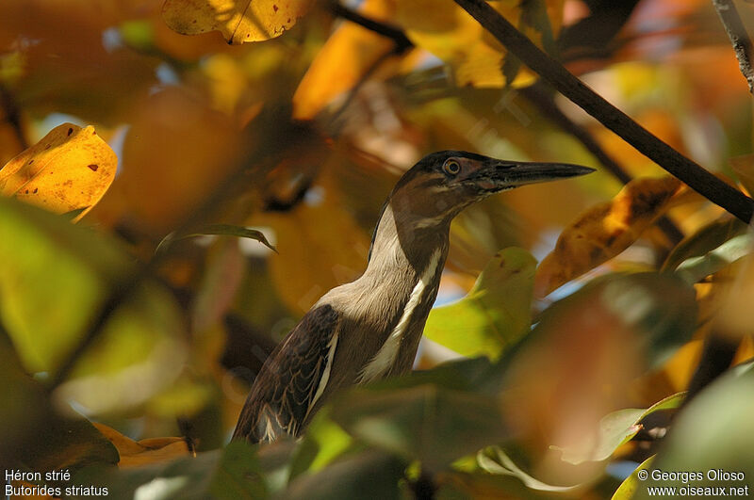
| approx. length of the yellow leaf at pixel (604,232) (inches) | 4.9 |
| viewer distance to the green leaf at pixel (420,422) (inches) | 22.6 |
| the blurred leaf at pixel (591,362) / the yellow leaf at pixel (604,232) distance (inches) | 12.4 |
